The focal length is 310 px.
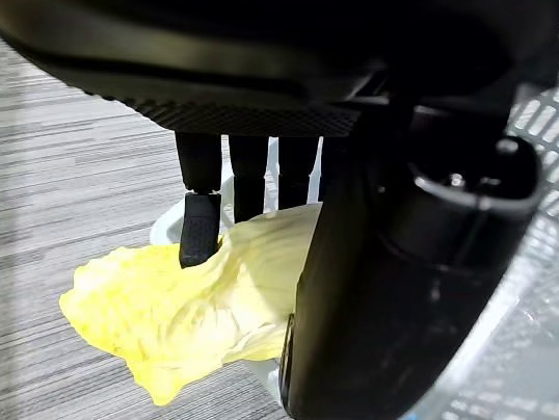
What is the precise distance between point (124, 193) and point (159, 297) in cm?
82.8

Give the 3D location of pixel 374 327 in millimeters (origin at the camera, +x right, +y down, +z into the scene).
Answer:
(18, 23, 60)

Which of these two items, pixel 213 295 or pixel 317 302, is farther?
pixel 213 295

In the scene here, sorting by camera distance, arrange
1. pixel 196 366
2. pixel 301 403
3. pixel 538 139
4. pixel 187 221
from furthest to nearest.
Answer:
1. pixel 538 139
2. pixel 187 221
3. pixel 196 366
4. pixel 301 403

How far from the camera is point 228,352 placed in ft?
0.369

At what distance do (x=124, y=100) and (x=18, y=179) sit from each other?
1.022 m

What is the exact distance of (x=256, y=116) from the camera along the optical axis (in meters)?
0.077

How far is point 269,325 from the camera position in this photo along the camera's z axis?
0.111 m

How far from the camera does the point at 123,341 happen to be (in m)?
0.117

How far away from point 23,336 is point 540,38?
2.688 ft

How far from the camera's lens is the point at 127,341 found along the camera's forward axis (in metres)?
0.116

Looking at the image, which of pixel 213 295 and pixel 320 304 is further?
pixel 213 295

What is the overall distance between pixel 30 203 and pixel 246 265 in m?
0.923

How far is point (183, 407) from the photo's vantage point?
0.560 metres

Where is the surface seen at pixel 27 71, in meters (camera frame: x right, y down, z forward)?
(-0.897, -0.494, 1.144)

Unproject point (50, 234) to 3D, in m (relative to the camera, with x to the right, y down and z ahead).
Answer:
(-0.543, 0.059, 0.756)

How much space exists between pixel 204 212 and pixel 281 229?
0.036 m

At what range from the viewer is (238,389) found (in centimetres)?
58.6

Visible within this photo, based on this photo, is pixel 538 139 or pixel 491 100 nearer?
pixel 491 100

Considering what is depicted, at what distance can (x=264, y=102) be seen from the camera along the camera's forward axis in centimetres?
6.3

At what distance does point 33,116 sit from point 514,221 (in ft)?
4.196

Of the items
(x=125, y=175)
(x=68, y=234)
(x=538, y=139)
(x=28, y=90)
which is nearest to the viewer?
(x=538, y=139)

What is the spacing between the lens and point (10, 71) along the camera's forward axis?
1.131 m
